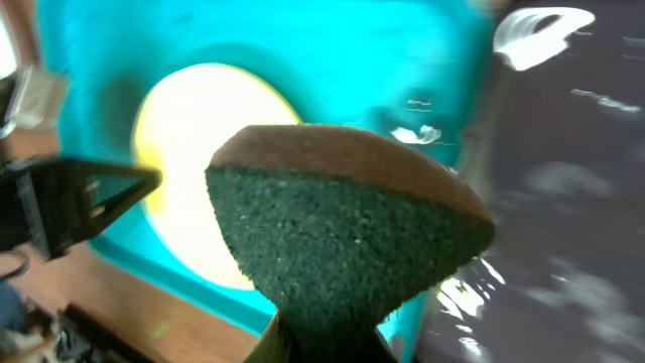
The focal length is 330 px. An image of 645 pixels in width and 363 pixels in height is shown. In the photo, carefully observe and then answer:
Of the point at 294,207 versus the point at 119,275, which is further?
the point at 119,275

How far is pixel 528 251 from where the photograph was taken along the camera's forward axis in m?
0.196

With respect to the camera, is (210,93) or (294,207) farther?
(210,93)

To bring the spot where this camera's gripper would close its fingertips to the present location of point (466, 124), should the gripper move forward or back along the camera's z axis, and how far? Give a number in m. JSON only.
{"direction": "forward", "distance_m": 0.098}

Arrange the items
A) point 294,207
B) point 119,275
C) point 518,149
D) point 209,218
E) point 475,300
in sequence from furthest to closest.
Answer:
1. point 119,275
2. point 209,218
3. point 475,300
4. point 518,149
5. point 294,207

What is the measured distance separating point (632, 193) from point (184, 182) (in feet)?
1.044

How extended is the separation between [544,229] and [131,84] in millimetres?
351

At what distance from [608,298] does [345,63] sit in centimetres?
20.9

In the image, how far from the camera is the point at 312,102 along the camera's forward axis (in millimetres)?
233

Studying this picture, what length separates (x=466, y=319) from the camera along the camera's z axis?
0.224 m

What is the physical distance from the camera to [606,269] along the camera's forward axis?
0.181m

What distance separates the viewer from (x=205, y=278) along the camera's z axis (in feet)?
1.106

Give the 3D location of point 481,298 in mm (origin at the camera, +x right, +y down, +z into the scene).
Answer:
(107, 79, 216)

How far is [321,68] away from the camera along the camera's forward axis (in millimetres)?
224

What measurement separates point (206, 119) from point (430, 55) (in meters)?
0.184

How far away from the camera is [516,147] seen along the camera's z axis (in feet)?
0.605

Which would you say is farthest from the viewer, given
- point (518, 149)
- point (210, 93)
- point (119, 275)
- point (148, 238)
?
point (119, 275)

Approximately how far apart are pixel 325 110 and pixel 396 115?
0.166 ft

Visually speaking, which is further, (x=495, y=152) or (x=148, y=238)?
(x=148, y=238)

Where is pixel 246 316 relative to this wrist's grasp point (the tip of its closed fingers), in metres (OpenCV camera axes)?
(-0.071, 0.096, 0.220)

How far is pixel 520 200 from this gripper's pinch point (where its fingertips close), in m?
0.154

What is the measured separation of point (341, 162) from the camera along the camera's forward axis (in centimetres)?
6.9

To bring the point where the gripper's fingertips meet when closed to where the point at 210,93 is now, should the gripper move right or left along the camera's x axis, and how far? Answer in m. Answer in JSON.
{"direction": "left", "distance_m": 0.090}

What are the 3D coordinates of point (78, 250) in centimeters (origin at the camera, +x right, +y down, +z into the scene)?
(-32.2, 9.4, 43.2)

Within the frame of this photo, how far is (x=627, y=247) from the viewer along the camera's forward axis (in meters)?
0.174

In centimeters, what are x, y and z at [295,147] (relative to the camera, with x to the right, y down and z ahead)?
(-0.5, -0.7, 7.4)
